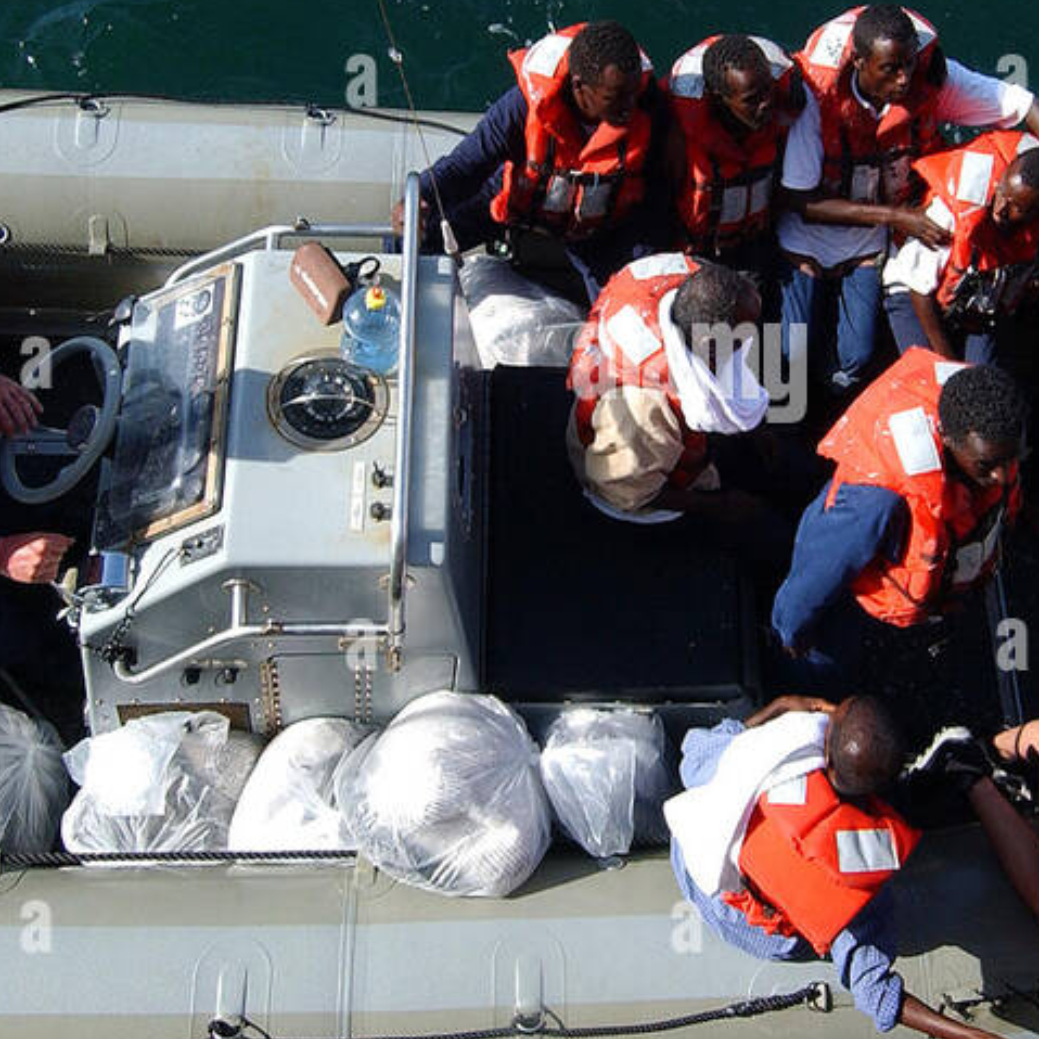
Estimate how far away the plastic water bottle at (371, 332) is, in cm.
441.4
